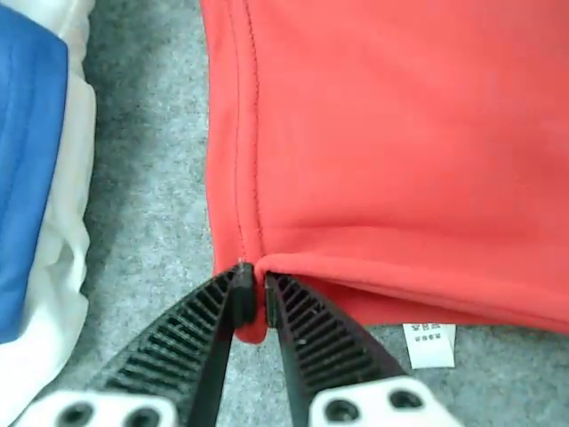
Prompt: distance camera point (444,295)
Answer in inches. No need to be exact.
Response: 5 in.

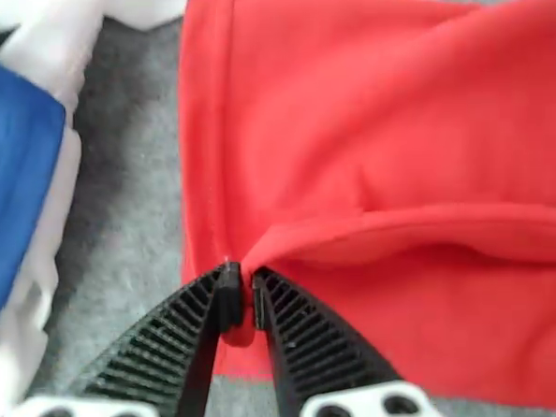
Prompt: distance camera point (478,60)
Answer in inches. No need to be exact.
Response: 6 in.

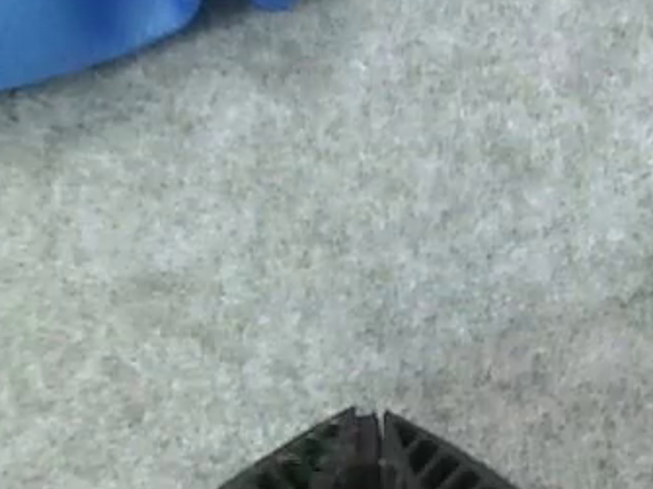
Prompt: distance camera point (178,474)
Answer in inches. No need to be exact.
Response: 5 in.

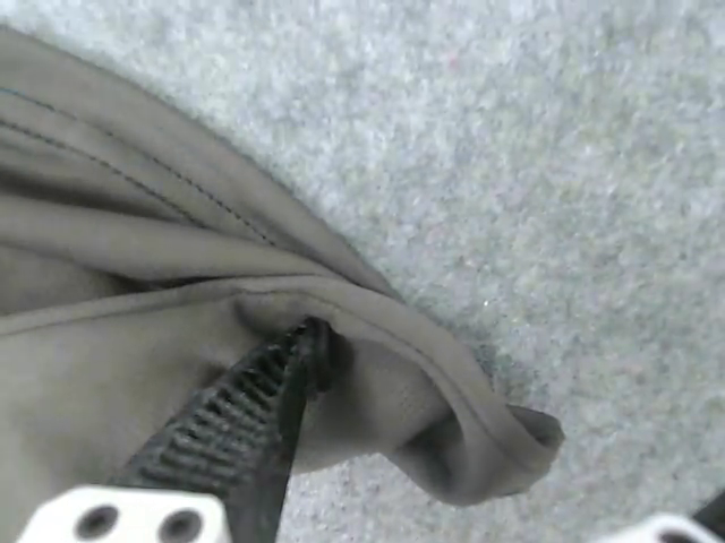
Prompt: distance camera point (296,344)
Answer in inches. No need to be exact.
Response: 5 in.

